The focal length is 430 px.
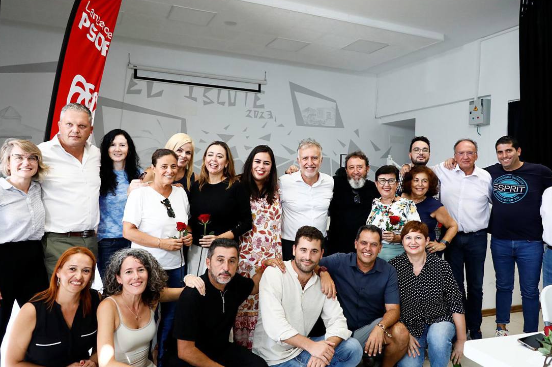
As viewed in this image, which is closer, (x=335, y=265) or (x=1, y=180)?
(x=1, y=180)

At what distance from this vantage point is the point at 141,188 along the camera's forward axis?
2586 millimetres

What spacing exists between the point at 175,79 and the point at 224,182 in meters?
4.43

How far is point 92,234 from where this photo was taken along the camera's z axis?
255cm

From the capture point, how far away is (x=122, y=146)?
2787mm

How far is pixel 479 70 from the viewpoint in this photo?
6.03 meters

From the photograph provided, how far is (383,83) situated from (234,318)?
21.5 feet

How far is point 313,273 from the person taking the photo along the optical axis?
2.60 meters

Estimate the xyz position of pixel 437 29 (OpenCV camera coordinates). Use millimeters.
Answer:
(2174, -2073, 5720)

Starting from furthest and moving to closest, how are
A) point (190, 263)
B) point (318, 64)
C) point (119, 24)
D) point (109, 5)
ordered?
point (318, 64) > point (119, 24) > point (109, 5) > point (190, 263)

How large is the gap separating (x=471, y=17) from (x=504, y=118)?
55.1 inches

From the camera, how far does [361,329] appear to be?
2748 mm

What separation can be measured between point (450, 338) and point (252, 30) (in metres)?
4.61

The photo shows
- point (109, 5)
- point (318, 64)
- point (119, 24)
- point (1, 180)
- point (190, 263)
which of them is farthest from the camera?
point (318, 64)

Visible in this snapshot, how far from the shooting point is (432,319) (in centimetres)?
277

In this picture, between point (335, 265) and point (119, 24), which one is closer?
point (335, 265)

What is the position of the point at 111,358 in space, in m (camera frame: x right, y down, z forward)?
(-0.76, 0.81, 2.00)

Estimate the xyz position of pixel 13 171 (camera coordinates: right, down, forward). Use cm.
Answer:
(-133, -6, 223)

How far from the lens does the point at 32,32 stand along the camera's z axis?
5.92 m

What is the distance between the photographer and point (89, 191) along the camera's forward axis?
252 centimetres

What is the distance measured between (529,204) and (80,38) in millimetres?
3525

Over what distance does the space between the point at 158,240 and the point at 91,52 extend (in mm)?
1536
